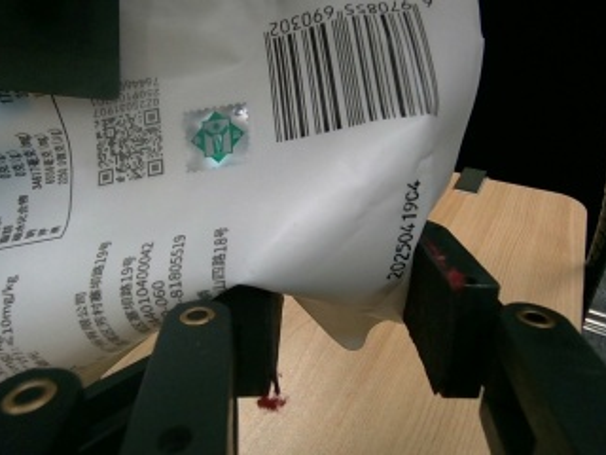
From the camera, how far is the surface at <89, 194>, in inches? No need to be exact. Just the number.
3

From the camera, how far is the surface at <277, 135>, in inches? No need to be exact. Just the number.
3

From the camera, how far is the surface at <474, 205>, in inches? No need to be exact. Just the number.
13

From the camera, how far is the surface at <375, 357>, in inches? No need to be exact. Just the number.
9

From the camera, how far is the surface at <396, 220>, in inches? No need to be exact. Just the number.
3

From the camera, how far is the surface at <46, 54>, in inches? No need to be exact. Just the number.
3

